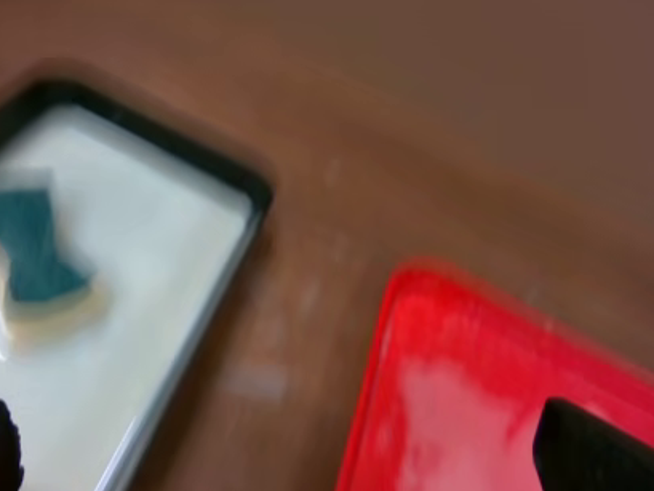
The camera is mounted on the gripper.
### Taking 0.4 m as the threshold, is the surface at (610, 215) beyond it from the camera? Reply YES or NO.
YES

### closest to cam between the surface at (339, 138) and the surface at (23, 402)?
The surface at (23, 402)

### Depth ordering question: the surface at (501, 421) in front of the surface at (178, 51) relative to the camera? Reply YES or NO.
YES

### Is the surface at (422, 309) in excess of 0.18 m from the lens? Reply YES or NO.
YES

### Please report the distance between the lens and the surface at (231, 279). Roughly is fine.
About 0.35 m

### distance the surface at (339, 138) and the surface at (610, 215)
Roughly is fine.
About 0.34 m

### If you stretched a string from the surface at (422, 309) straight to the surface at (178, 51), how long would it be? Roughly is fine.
About 0.33 m

